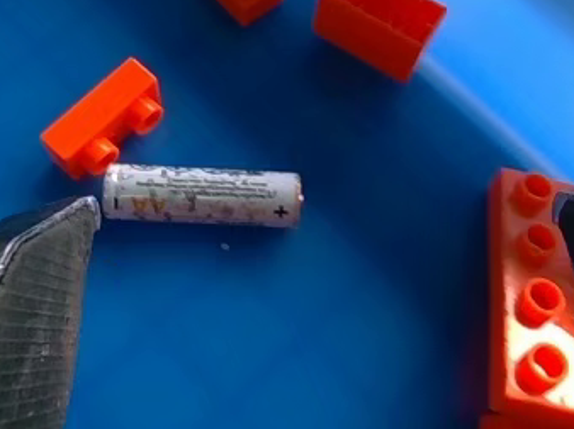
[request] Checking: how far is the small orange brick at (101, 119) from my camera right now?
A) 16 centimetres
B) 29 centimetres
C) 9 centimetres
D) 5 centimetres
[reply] A
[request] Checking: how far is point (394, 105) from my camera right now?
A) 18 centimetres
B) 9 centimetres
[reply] A
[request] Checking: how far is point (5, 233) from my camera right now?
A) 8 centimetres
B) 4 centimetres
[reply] A
